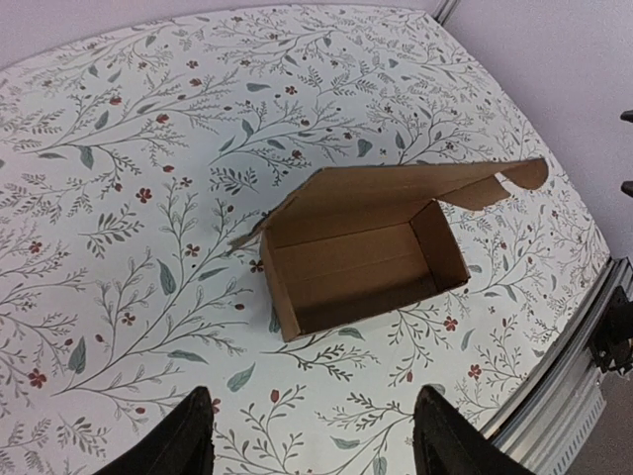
range the surface at [55, 417] to the surface at [404, 43]: 75 centimetres
the surface at [306, 376] z-depth: 28 centimetres
range to the surface at [404, 43]: 57 centimetres
distance camera to the surface at [48, 110]: 32 centimetres
